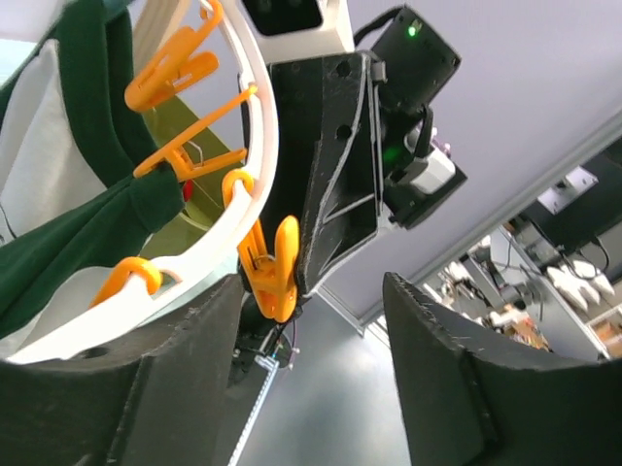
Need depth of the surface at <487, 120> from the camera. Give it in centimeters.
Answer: 79.5 cm
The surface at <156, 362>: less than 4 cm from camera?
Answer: no
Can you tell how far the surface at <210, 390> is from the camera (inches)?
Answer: 4.1 in
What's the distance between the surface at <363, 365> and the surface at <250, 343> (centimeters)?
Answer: 34.8 cm
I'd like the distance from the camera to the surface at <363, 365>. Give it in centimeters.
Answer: 89.7 cm
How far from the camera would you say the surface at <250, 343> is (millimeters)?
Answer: 666 mm
